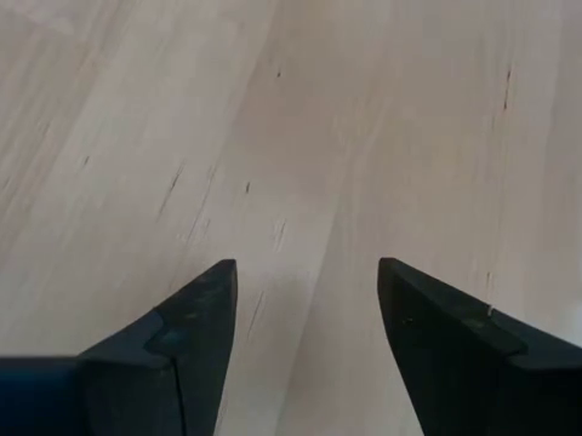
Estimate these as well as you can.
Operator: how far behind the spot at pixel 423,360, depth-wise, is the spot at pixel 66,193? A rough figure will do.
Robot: approx. 36 millimeters
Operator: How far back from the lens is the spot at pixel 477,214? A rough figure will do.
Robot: approx. 172 millimeters
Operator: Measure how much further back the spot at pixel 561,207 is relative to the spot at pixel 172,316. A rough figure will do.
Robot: approx. 118 millimeters
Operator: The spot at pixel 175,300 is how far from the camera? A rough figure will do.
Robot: approx. 78 millimeters
